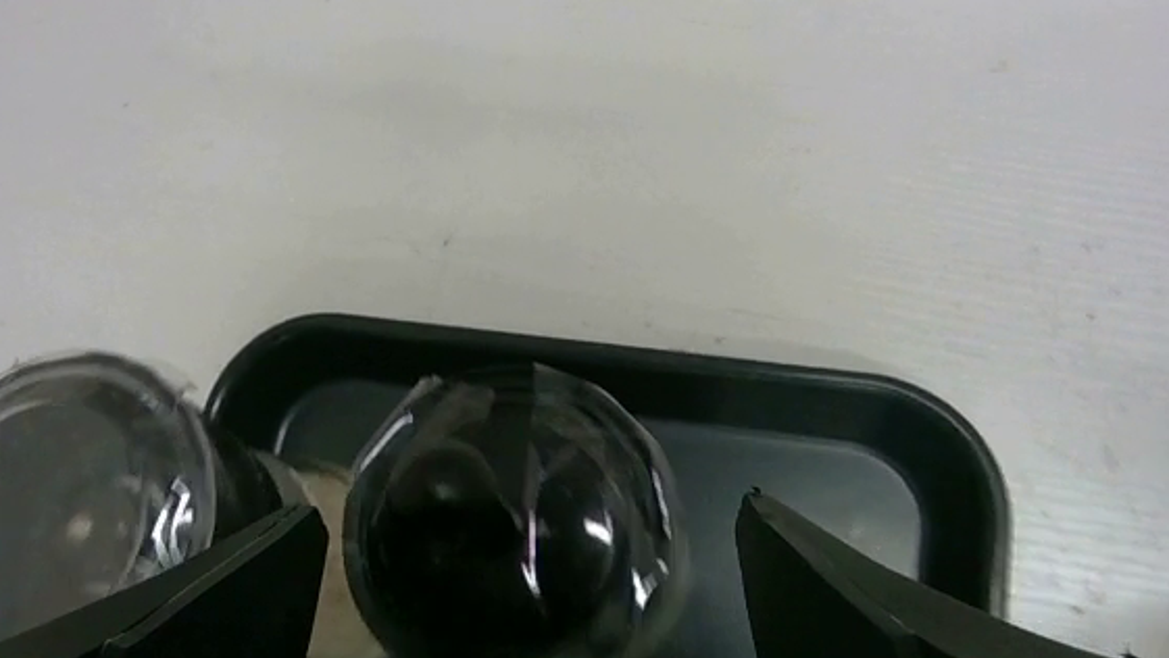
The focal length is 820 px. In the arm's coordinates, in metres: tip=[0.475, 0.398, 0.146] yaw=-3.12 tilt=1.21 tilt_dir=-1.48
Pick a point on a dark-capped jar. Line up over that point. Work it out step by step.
Dark-capped jar: pixel (507, 532)
Spot straight below the gripper: (528, 519)
Error right in the picture ≈ -0.002 m
Error up in the picture ≈ -0.004 m
Picture right, in the arm's axes = (cos(yaw), sin(yaw)) = (cos(-3.12), sin(-3.12)) = (-1.000, -0.022)
Picture up, in the arm's axes = (-sin(yaw), cos(yaw)) = (0.022, -1.000)
Move = error right × picture right + error up × picture up = -0.002 × (-1.000, -0.022) + (-0.004) × (0.022, -1.000) = (0.002, 0.004) m
Target = tip + move = (0.475, 0.398) + (0.002, 0.004) = (0.477, 0.402) m
Length of the move = √(0.002² + 0.004²) = 0.004 m
Already lined up (within 0.02 m)? 0.004 < 0.02, so yes
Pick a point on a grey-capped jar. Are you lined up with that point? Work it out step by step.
Grey-capped jar: pixel (53, 500)
Spot straight below the gripper: (528, 519)
Error right in the picture ≈ -0.077 m
Error up in the picture ≈ 0.001 m
Picture right, in the arm's axes = (cos(yaw), sin(yaw)) = (cos(-3.12), sin(-3.12)) = (-1.000, -0.022)
Picture up, in the arm's axes = (-sin(yaw), cos(yaw)) = (0.022, -1.000)
Move = error right × picture right + error up × picture up = -0.077 × (-1.000, -0.022) + 0.001 × (0.022, -1.000) = (0.077, 0.001) m
Target = tip + move = (0.475, 0.398) + (0.077, 0.001) = (0.552, 0.399) m
Length of the move = √(0.077² + 0.001²) = 0.077 m
Lined up (within 0.02 m)? 0.077 ≥ 0.02, so no
